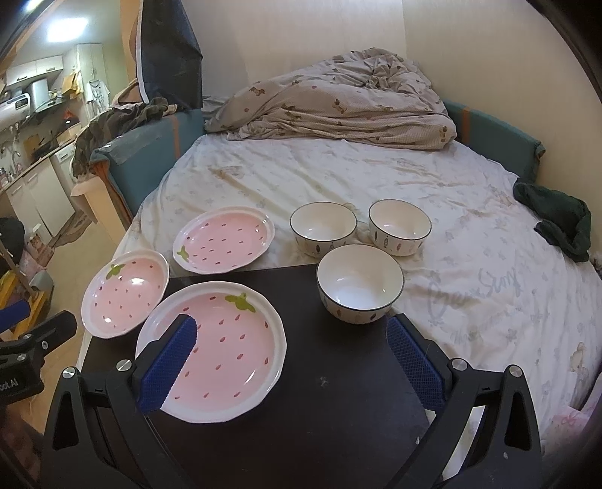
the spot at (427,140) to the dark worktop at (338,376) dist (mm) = 920
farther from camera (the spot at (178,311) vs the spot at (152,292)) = spot at (152,292)
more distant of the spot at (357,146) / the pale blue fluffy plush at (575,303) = can't see any pale blue fluffy plush
